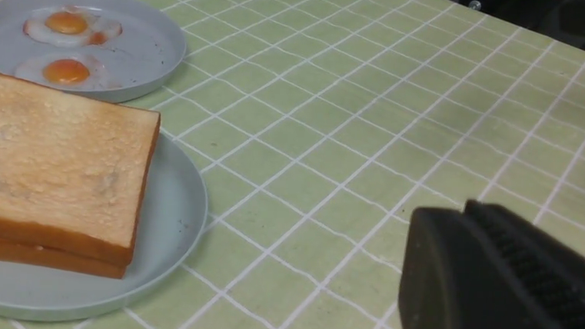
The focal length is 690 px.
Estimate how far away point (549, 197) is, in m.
0.555
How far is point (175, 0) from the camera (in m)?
0.822
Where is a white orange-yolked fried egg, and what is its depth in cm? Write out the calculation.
Position in the image: (66, 27)
Endpoints: (23, 26), (121, 26)
Size in pixels = 121 - 23 = 98 px
Actual size ~ 9.8 cm
Depth = focal length * actual size / size in pixels = 690 * 9.8 / 98 = 69.0 cm
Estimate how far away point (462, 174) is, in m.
0.572
